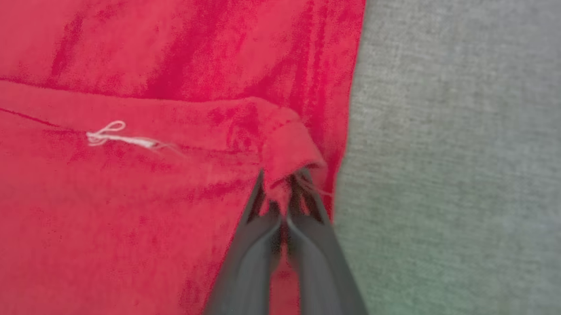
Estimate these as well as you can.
From the surface at (x=105, y=107) to the surface at (x=393, y=153) it is 10 centimetres.
The estimated depth of the surface at (x=49, y=177) from the camera is 12 centimetres.
The camera sees the surface at (x=441, y=186) at a depth of 11 centimetres.
The 3D distance between the surface at (x=212, y=171) and the surface at (x=76, y=236) comes to 6 centimetres.
